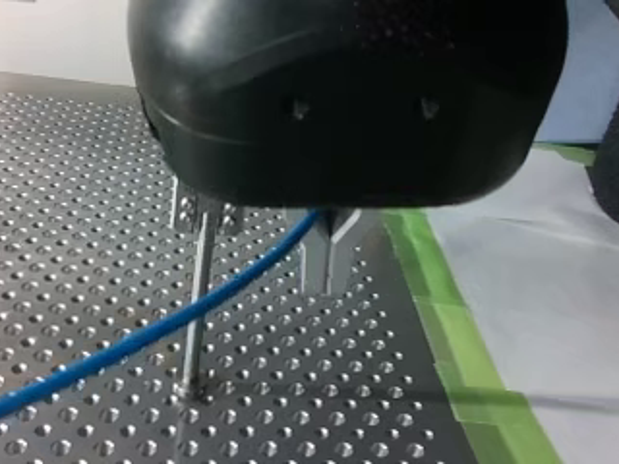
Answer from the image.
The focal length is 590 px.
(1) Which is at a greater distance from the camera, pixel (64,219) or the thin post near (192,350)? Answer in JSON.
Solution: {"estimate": "pixel (64,219)"}
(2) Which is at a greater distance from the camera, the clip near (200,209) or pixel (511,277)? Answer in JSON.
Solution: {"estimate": "pixel (511,277)"}
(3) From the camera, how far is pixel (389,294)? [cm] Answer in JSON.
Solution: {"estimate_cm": 43}
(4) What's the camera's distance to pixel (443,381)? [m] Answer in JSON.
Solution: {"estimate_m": 0.36}
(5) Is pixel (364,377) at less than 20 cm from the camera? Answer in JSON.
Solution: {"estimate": false}
